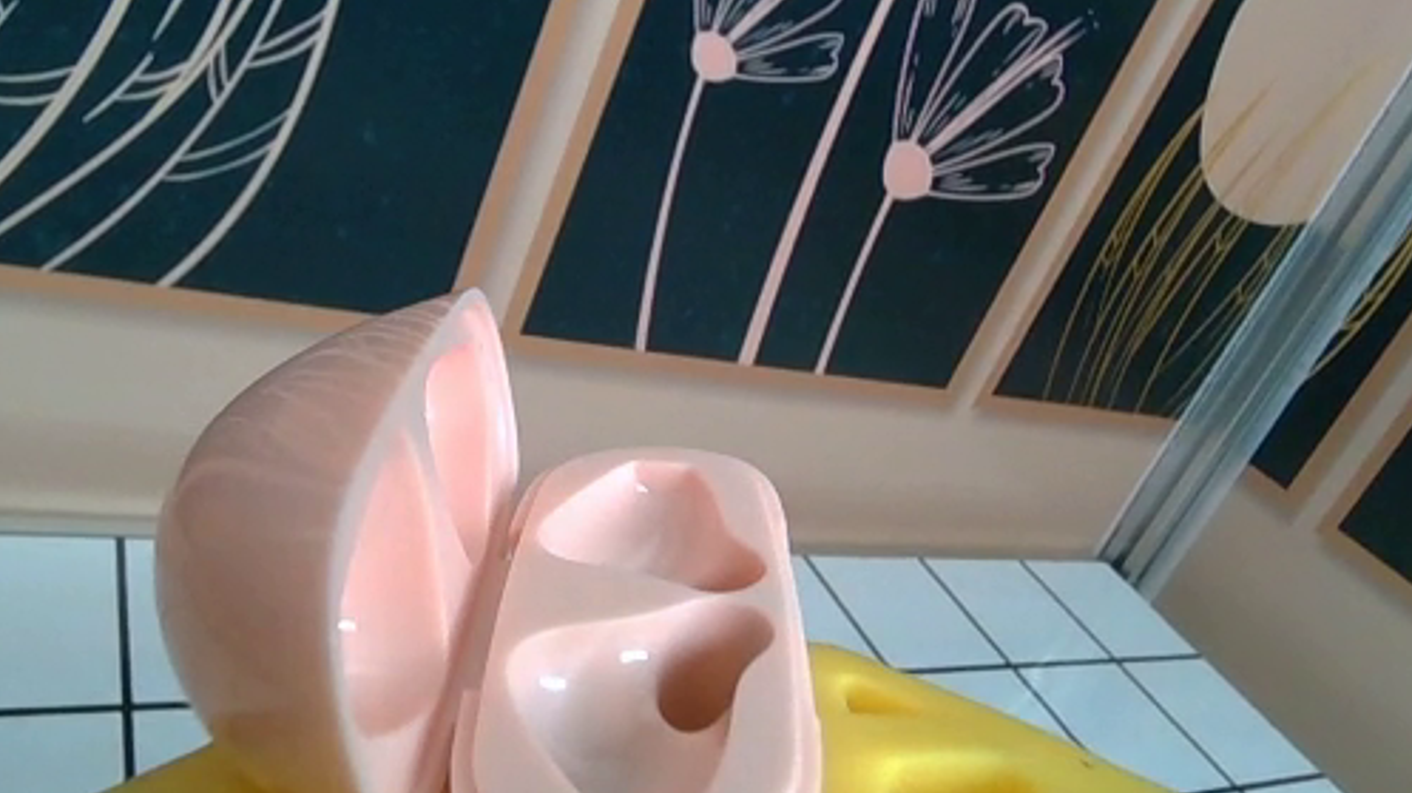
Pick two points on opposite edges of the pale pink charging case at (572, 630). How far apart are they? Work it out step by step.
Real size ≈ 3.8 cm
Edges: (166, 630), (799, 630)
Size in pixels = 799 - 166 = 633 px
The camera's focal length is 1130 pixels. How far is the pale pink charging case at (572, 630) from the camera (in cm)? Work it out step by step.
Depth = focal length * real size / size in pixels = 1130 * 3.8 / 633 = 6.8 cm
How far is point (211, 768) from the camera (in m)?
0.069
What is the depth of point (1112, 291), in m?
0.751
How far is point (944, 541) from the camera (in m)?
0.806
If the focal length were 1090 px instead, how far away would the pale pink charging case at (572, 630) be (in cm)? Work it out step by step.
Depth = focal length * real size / size in pixels = 1090 * 3.8 / 633 = 6.5 cm
